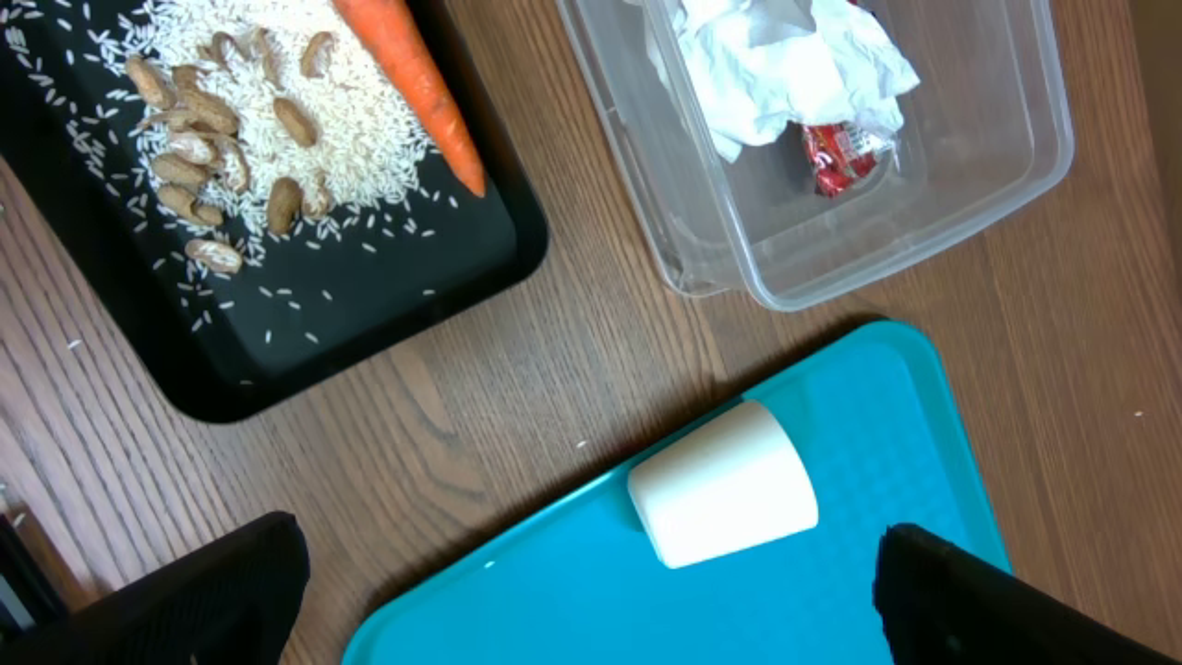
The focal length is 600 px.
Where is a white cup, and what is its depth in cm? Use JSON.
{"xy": [726, 484], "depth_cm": 31.9}
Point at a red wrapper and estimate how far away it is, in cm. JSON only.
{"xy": [846, 152], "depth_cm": 34.1}
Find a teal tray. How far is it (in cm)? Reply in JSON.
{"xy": [536, 592], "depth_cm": 35.6}
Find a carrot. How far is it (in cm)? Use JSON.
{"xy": [418, 84], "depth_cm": 28.2}
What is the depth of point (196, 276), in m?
0.29
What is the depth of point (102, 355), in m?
0.29
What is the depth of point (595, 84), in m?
0.33
